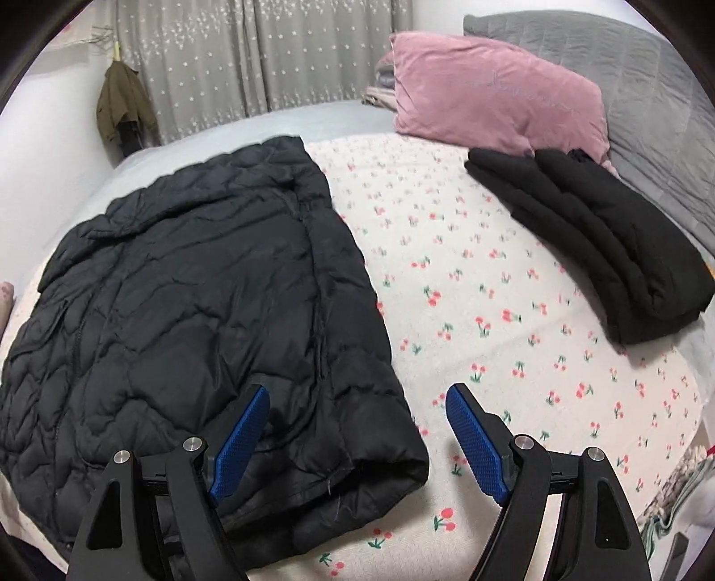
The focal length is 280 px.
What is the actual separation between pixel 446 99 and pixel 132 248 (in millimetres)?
684

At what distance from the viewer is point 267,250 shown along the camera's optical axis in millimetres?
221

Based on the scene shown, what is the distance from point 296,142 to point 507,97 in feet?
1.582

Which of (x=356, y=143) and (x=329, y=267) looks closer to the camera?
(x=329, y=267)

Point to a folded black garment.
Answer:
(595, 232)

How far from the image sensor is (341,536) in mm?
111

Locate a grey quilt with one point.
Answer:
(647, 80)

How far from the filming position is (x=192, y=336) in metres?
0.167

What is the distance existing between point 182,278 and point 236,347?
107mm

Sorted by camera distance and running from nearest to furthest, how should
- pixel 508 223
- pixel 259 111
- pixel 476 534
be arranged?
pixel 476 534, pixel 508 223, pixel 259 111

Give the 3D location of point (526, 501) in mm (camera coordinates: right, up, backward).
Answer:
(41, -46, -46)

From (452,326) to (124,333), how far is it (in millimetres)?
277

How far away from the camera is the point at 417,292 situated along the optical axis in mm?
233

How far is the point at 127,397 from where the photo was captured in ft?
0.472

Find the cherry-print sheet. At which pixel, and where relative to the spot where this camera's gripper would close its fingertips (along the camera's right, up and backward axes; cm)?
(491, 313), offset (11.0, 3.6, -8.0)

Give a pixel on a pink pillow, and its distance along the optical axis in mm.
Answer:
[495, 98], 421 mm

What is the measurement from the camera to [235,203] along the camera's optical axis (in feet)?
0.987

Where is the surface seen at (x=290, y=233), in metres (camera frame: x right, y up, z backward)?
(-0.061, 0.071, -0.237)

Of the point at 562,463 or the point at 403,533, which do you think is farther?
the point at 403,533

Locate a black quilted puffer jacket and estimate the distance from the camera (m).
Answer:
(187,313), 0.179 m

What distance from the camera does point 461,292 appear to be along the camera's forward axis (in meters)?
0.228

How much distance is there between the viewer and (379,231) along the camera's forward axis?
29.9 centimetres
